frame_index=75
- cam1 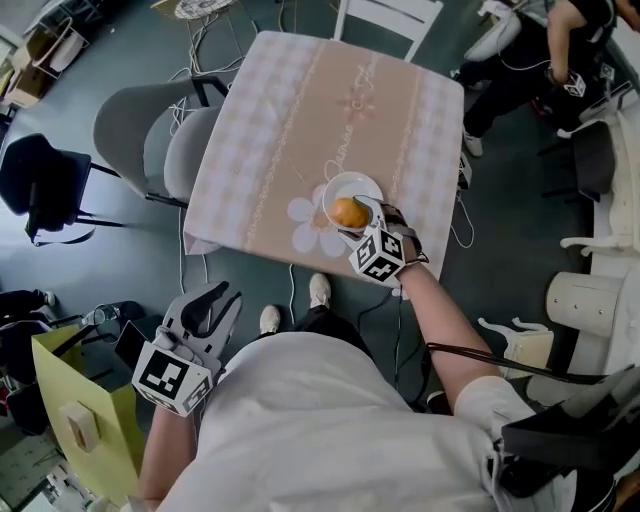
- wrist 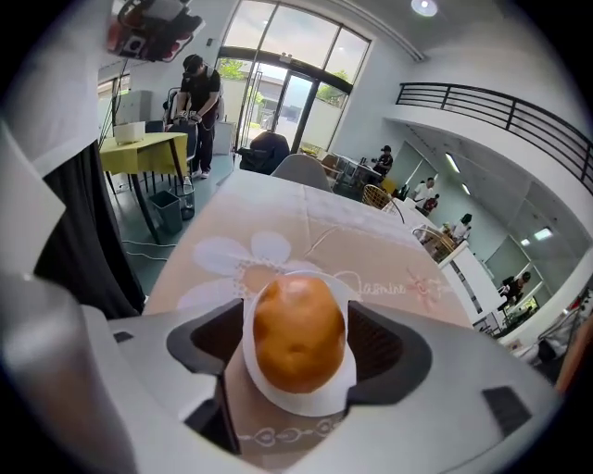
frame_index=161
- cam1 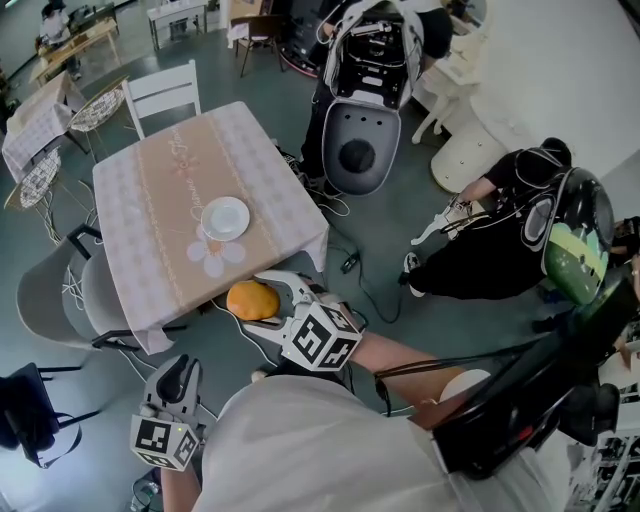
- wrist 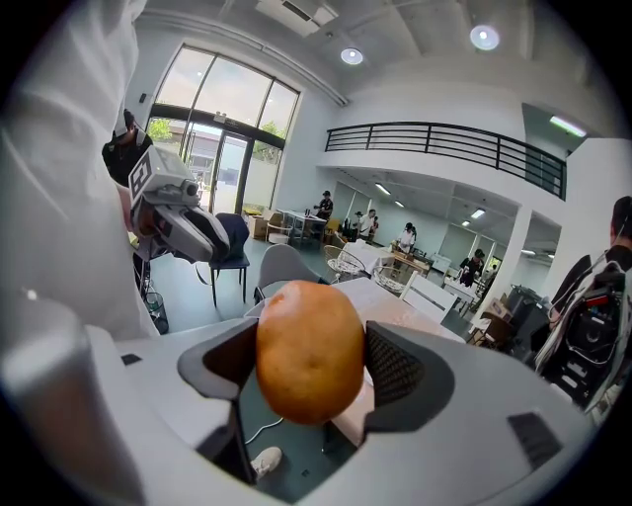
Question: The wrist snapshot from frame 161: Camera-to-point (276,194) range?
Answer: Looks like 4.04 meters.

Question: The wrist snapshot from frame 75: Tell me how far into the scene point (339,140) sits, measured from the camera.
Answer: Roughly 3.34 meters.

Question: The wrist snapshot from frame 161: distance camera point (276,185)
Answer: The depth is 4.01 meters.

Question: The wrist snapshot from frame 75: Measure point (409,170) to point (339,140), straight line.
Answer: Just about 2.90 meters.

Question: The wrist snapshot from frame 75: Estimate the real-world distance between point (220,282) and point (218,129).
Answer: It's about 3.69 meters.

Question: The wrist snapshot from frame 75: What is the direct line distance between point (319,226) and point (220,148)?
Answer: roughly 3.60 meters

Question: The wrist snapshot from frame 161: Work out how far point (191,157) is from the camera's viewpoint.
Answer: 2.48 meters, roughly.

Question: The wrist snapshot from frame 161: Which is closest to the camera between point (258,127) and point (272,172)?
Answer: Should be point (258,127).

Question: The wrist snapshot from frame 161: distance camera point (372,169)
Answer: Roughly 3.35 meters from the viewpoint.

